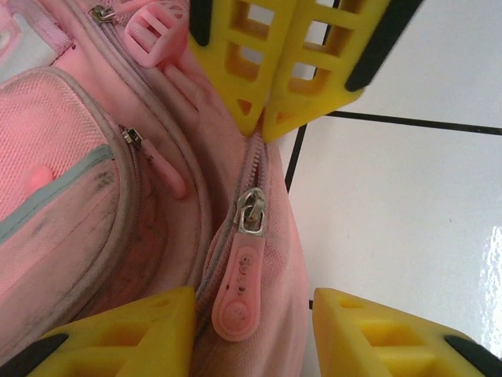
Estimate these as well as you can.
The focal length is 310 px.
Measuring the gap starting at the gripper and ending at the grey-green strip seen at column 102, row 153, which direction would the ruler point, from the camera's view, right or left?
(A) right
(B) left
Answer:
B
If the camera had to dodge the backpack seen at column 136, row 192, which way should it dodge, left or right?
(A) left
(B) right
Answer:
B
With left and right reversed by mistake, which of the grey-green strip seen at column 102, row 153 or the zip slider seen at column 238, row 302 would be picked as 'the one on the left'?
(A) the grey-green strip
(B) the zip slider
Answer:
B
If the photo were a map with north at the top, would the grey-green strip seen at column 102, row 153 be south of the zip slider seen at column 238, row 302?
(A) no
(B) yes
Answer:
A
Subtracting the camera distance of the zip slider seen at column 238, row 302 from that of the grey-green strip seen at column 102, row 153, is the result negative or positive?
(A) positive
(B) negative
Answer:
A
